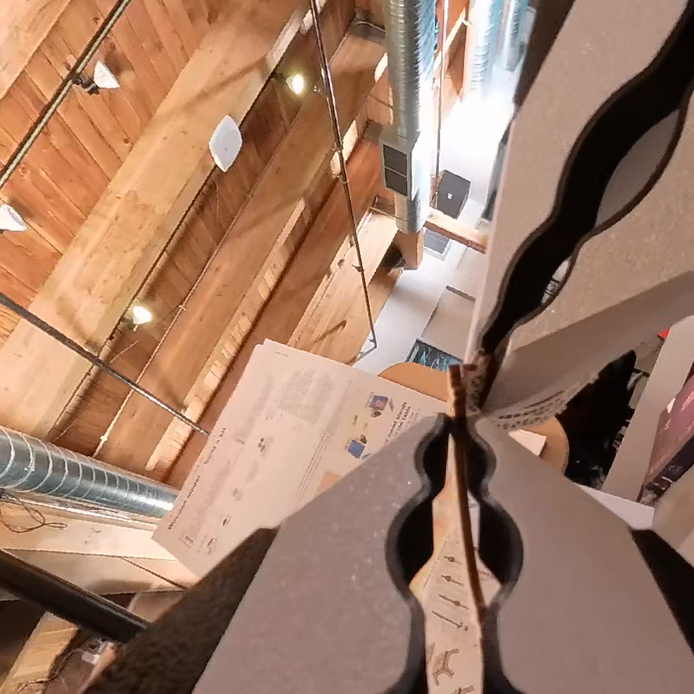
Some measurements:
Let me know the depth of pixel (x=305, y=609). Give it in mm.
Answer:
About 78 millimeters.
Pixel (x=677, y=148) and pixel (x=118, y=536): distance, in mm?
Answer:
Around 4635 millimeters, point to point.
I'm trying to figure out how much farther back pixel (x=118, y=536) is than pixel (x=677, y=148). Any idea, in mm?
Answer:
Approximately 4116 millimeters.
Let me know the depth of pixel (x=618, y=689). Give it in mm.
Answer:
Roughly 58 millimeters from the viewpoint.
